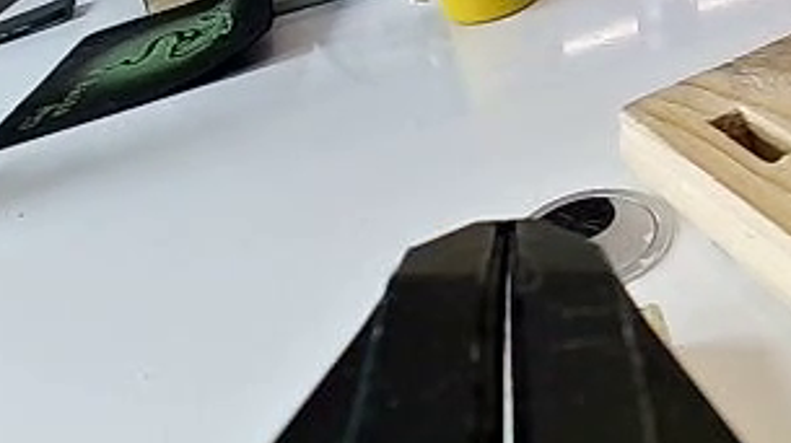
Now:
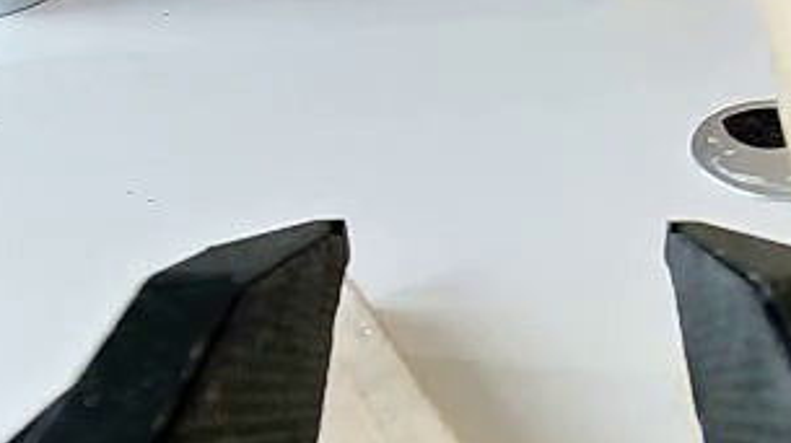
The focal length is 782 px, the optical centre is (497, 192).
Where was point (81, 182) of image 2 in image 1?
out of view
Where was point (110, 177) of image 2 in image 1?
out of view
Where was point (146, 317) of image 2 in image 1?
on the gripper
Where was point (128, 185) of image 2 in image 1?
out of view
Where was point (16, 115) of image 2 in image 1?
out of view
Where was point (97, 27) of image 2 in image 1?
out of view
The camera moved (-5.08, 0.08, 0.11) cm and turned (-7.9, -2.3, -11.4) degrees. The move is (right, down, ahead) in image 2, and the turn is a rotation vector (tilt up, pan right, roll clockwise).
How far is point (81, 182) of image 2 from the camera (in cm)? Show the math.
Match in image 1: out of view, so can't triangulate
Estimated depth ≈ 31.3 cm
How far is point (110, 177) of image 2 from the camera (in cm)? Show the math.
Match in image 1: out of view, so can't triangulate
Estimated depth ≈ 31.2 cm
